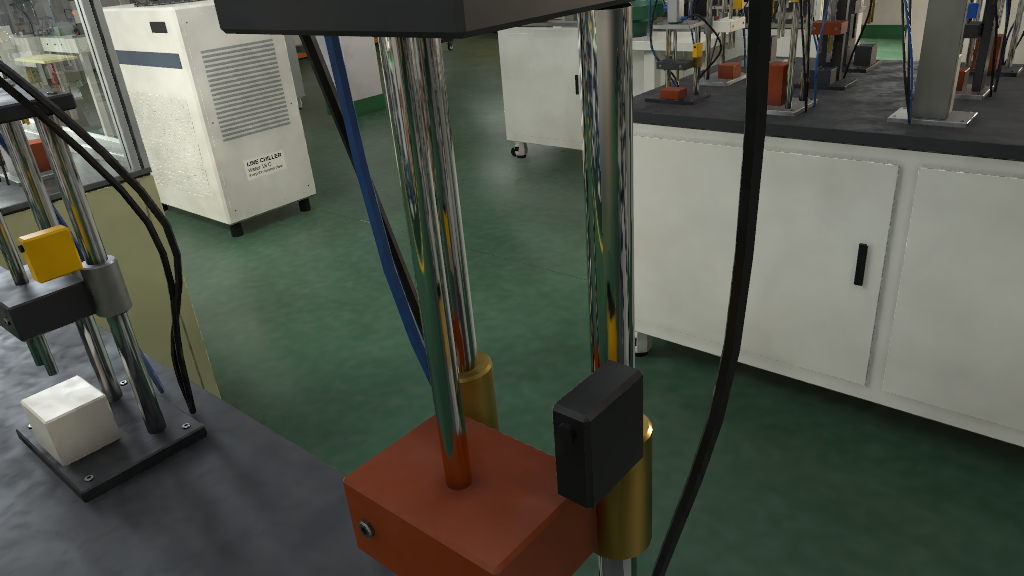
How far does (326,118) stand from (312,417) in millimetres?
4614

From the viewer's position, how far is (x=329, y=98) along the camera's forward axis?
311 millimetres

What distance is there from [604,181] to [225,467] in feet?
1.71

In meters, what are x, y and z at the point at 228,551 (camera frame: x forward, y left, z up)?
(0.535, 0.209, -0.194)

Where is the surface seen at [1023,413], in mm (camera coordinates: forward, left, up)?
(1663, -1170, -287)

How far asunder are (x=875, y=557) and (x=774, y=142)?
0.99 m

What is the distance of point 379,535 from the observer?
0.28 m

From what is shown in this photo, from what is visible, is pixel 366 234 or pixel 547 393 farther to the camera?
pixel 366 234

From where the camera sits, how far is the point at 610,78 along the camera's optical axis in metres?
0.21

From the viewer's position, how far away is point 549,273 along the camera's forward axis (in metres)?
3.08

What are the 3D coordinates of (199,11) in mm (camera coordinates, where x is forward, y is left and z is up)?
(3352, 1441, 1275)

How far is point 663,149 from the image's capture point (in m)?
2.00

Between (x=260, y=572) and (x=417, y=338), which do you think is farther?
(x=260, y=572)

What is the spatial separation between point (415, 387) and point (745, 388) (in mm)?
1036

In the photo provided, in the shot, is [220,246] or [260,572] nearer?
[260,572]

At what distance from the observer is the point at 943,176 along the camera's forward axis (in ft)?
5.19

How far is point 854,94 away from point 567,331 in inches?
46.74

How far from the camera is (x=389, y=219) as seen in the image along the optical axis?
3.85 m

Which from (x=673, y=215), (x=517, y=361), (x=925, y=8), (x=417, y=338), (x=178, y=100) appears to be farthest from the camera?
(x=925, y=8)

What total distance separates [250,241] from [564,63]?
1.99 meters

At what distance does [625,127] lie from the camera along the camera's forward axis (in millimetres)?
217

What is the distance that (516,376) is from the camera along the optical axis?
93.51 inches

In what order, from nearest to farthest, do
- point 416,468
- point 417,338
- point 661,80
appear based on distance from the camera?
1. point 416,468
2. point 417,338
3. point 661,80
